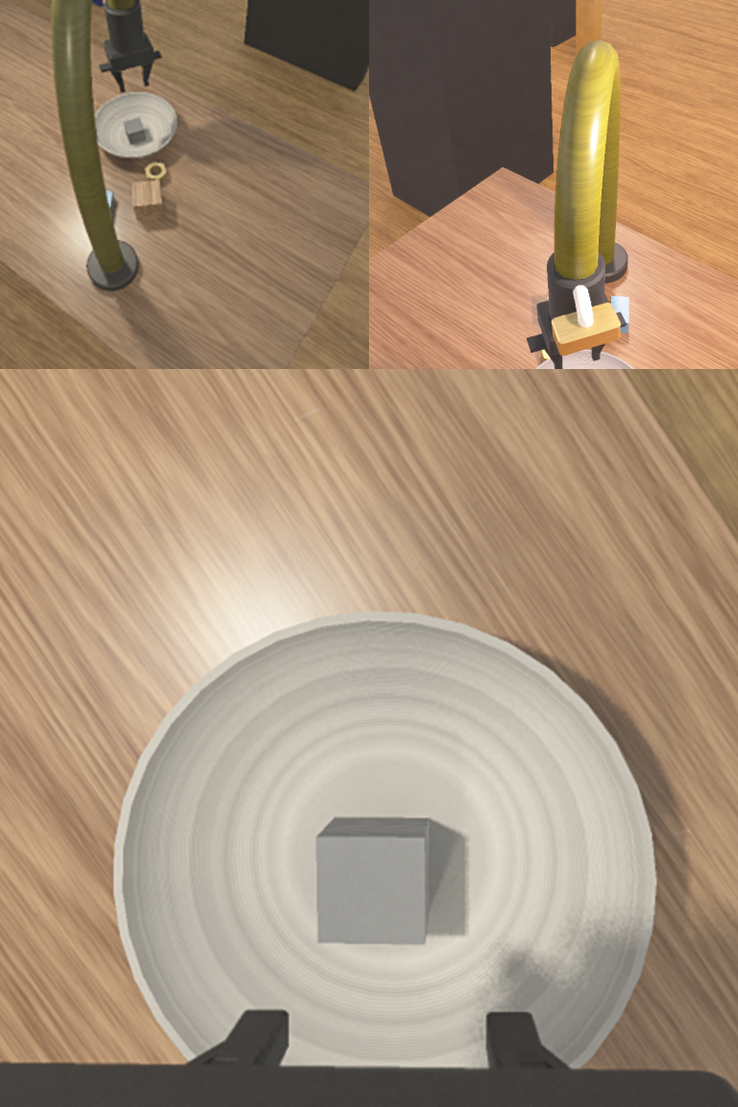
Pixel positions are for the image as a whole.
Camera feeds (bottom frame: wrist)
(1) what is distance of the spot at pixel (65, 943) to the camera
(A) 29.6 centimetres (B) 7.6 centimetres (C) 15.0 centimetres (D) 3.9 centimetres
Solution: (A) 29.6 centimetres
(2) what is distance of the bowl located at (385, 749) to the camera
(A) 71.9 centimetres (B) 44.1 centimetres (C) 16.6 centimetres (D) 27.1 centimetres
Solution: (D) 27.1 centimetres
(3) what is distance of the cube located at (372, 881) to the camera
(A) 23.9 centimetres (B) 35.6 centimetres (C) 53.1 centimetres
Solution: (A) 23.9 centimetres
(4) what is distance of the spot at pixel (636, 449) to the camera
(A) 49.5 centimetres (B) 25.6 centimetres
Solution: (B) 25.6 centimetres
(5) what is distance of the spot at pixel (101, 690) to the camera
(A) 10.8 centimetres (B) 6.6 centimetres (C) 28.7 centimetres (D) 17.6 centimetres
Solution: (C) 28.7 centimetres
